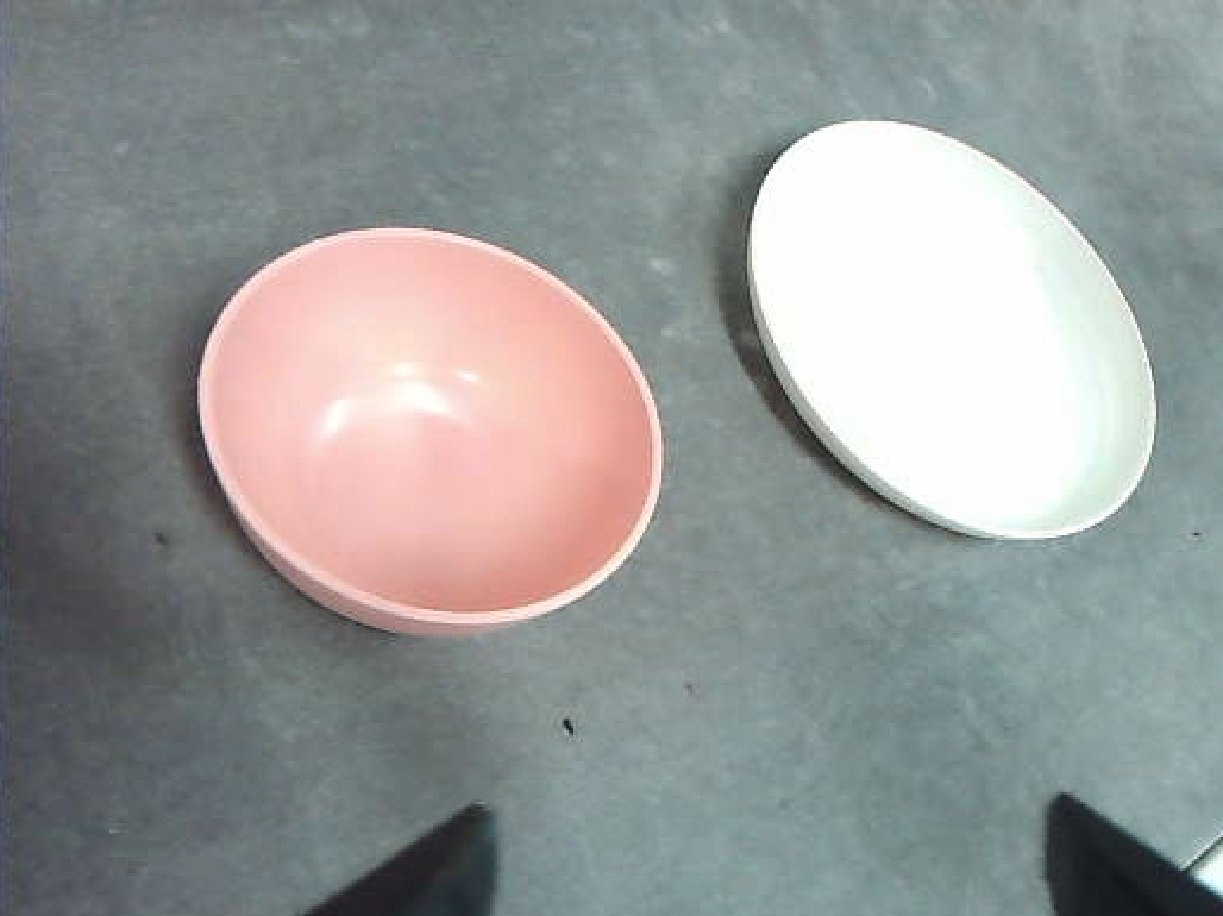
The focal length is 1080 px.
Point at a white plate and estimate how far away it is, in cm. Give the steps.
Location: (950, 331)
Edges: (777, 162), (1119, 504)
Size in the image = √((1119 − 777)² + (504 − 162)²) = 484 px
True size ≈ 20.1 cm
Distance = focal length × true size ÷ size in the image = 1080 × 20.1 ÷ 484 = 44.9 cm
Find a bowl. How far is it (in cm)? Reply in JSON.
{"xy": [431, 429], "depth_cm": 33.9}
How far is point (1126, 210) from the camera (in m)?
0.587
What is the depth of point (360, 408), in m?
0.328
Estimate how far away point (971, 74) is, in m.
0.572
